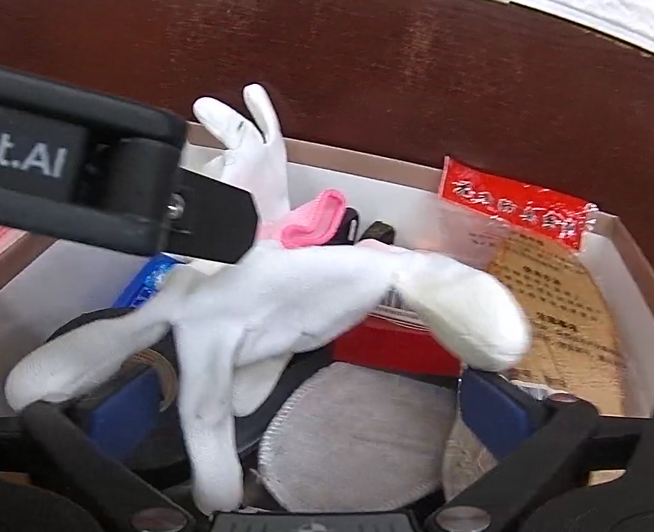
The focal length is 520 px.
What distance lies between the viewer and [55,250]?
213mm

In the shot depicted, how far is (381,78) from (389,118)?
0.026 metres

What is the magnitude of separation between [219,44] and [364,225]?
6.07 inches

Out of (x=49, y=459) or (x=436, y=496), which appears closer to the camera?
(x=49, y=459)

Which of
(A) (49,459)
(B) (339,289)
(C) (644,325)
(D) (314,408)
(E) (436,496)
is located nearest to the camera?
(A) (49,459)

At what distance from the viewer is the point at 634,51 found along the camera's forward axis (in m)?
0.269

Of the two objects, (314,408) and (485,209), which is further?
(485,209)

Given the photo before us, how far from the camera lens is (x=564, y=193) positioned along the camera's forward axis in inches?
12.56

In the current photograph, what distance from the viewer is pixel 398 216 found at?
0.333 metres

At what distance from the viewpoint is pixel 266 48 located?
0.312 metres

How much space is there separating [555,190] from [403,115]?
113 millimetres

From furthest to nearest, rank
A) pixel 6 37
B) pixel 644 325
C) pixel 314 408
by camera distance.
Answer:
pixel 6 37 → pixel 644 325 → pixel 314 408

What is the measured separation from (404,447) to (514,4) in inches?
10.16

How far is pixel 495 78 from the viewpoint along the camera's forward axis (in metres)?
0.296

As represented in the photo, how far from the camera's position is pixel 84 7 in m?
0.314

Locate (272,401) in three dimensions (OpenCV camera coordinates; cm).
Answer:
(-2.2, 5.6, 20.6)

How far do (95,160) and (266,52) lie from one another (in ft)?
0.914

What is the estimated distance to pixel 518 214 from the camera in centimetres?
30.6

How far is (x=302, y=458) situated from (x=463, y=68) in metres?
0.243

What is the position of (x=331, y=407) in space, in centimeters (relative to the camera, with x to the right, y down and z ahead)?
(0.2, 5.9, 21.0)

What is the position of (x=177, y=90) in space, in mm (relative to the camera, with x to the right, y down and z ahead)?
(-103, -121, 333)

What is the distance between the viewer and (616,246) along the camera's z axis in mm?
292

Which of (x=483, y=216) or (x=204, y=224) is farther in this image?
(x=483, y=216)
